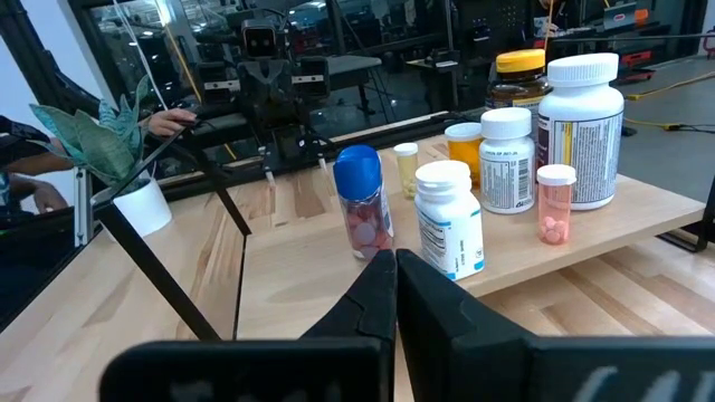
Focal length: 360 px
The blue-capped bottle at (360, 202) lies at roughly 292 millimetres from the camera.
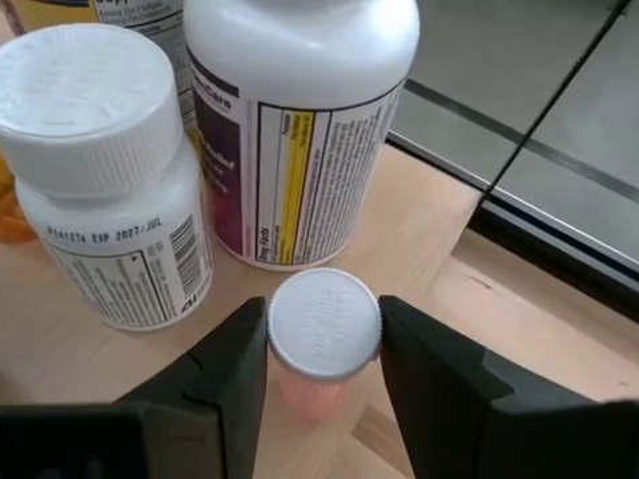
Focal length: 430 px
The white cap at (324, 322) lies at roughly 101 millimetres from the camera.
